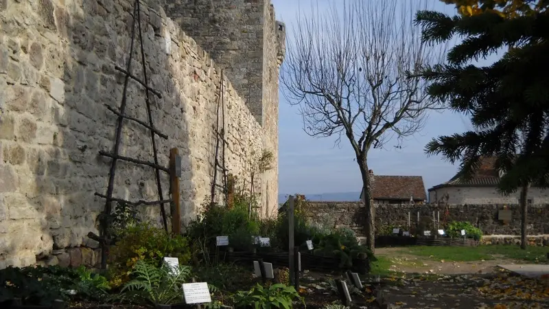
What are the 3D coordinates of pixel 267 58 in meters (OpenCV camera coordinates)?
(-0.18, -2.38, 16.16)

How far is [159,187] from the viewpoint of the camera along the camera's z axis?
293 inches

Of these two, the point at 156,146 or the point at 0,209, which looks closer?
the point at 0,209

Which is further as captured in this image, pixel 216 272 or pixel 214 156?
pixel 214 156

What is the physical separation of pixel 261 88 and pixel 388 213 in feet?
30.1

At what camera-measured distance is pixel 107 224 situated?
5820 mm

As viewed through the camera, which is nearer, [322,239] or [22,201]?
[22,201]

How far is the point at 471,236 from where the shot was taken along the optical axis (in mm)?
18969

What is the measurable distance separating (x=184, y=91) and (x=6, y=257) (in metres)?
4.61

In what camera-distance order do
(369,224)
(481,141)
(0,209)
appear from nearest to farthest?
(0,209) → (481,141) → (369,224)

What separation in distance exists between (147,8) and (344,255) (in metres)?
4.02

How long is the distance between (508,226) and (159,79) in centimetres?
1722

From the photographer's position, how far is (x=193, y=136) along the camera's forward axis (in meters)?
9.05

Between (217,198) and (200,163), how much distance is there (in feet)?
4.39

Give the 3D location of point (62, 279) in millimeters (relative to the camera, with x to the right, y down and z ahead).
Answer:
(-1406, 827, 4309)

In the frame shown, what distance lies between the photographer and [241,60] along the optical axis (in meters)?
15.4

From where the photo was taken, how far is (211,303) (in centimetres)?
451

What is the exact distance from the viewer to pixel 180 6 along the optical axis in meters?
15.3

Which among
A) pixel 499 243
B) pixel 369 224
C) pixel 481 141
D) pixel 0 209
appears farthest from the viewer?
pixel 499 243

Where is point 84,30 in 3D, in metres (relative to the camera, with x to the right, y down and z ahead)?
(-1.63, -1.06, 5.56)

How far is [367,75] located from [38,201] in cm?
1113

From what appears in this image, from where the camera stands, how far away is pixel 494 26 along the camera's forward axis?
6.65 meters

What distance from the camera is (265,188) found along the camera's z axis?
17.0 metres
